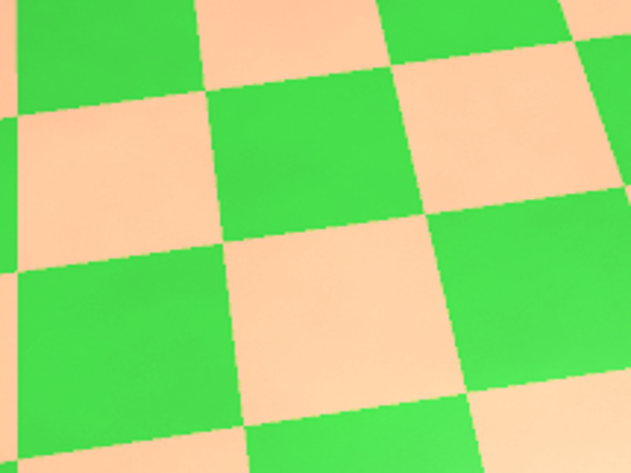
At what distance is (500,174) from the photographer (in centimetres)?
28.5

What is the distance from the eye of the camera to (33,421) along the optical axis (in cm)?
25.1

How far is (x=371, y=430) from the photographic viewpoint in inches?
9.63

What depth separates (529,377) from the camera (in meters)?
0.25
